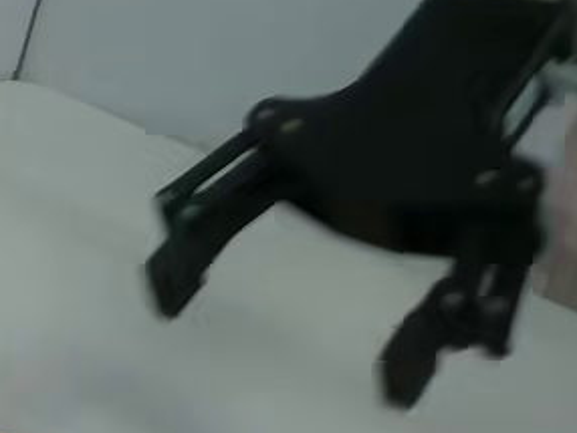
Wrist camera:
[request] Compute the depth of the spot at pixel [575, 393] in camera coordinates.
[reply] I'd estimate 29.2 inches.
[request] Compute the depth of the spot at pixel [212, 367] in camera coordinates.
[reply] I'd estimate 23.6 inches.
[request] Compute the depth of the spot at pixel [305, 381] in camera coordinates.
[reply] I'd estimate 24.6 inches.
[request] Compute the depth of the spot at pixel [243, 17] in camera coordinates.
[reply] I'd estimate 37.3 inches.
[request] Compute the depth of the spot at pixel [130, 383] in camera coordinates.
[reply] I'd estimate 21.8 inches.
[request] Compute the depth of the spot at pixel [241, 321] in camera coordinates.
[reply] I'd estimate 26.2 inches.
